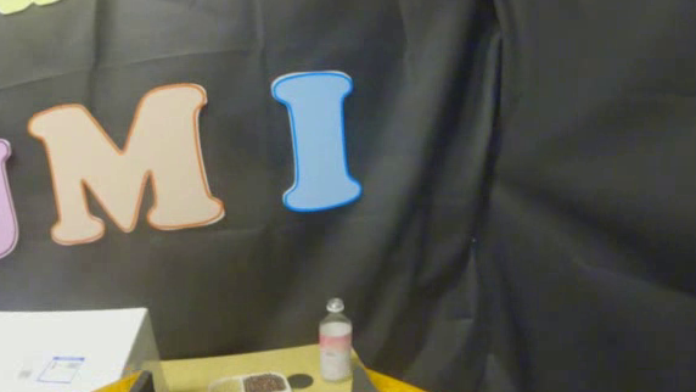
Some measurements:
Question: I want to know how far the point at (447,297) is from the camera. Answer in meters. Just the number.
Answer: 0.907

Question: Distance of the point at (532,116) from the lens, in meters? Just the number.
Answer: 0.732

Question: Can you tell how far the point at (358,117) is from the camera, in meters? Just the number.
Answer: 0.753

